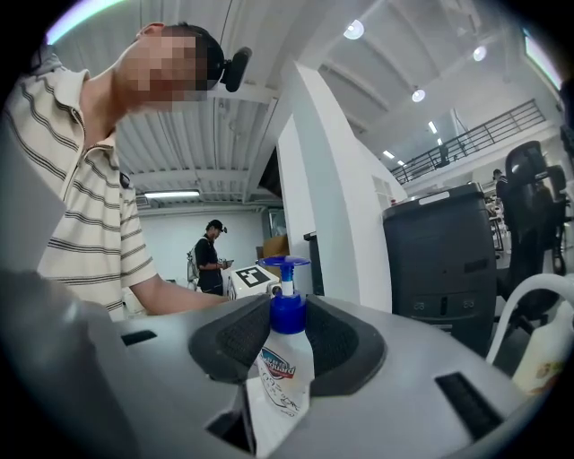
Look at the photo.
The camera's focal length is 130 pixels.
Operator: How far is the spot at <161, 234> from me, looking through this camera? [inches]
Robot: Around 115.8 in
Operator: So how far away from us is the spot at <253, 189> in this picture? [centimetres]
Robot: Around 301.9 cm
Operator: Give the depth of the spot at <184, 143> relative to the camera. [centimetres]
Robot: Around 151.3 cm
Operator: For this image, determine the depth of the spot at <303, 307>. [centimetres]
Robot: Around 9.9 cm
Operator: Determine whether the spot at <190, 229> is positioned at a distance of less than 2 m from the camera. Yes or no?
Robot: No
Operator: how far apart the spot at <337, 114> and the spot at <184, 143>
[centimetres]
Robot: Around 209.8 cm
